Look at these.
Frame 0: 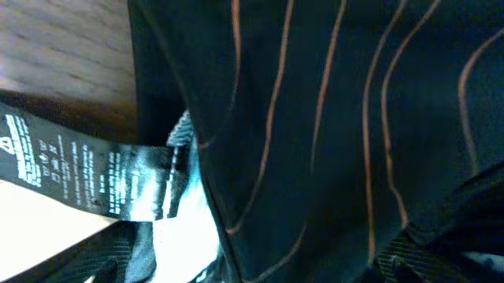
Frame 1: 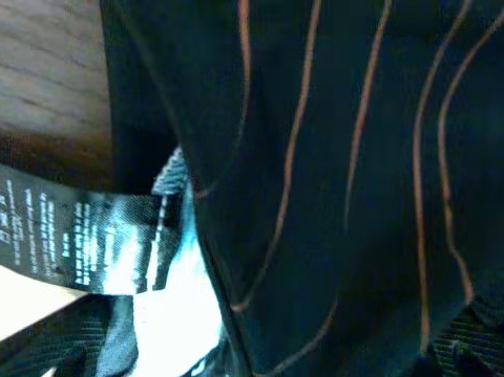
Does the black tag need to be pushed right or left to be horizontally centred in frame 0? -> right
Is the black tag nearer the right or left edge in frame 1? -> left
